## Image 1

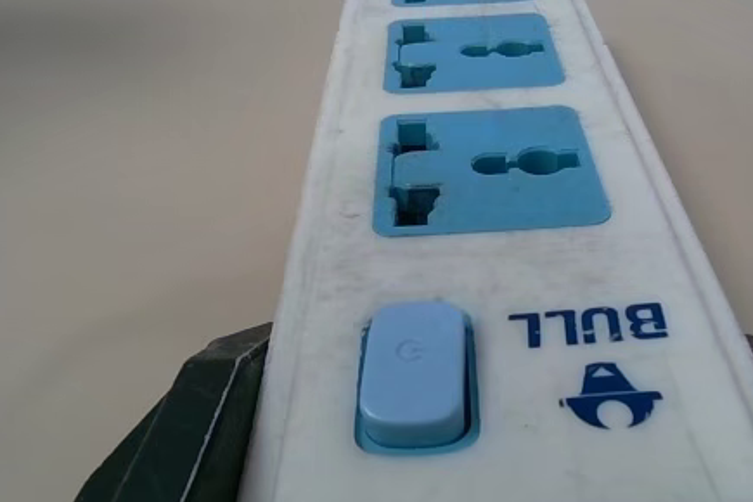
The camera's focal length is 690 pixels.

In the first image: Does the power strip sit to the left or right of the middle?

Right

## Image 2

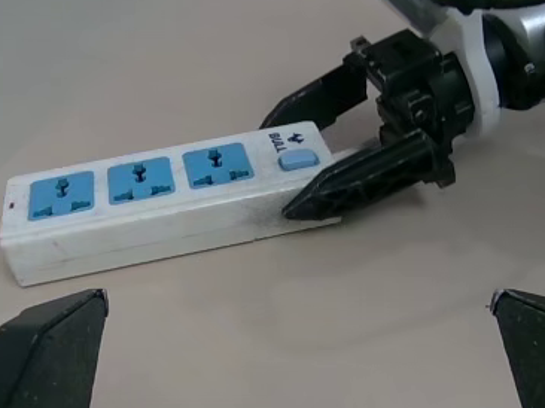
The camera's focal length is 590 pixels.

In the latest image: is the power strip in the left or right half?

Left

